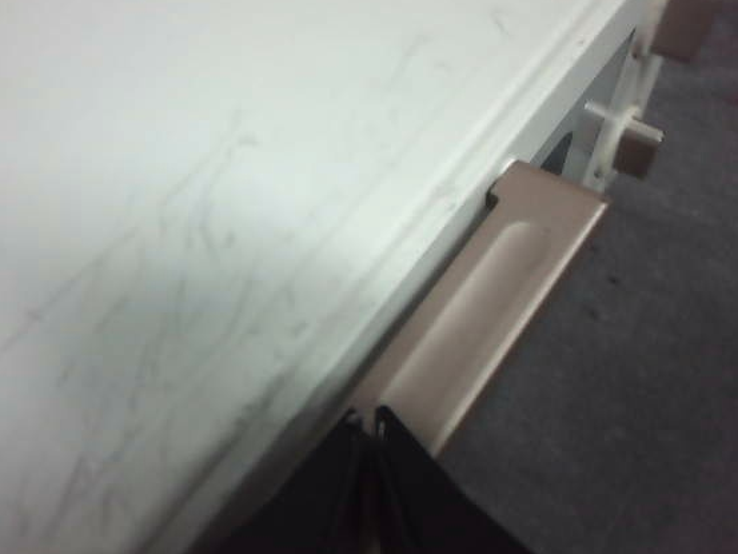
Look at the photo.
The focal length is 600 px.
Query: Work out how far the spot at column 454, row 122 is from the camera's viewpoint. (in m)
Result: about 0.149 meters
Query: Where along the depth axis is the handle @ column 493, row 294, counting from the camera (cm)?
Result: about 13.2 centimeters
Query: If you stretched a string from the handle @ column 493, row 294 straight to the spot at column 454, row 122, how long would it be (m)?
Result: about 0.045 meters
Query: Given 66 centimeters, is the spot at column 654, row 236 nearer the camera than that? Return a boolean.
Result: true
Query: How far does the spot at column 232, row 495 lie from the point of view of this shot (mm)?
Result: about 117 millimeters
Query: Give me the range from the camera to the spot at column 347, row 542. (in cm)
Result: about 9.4 centimeters
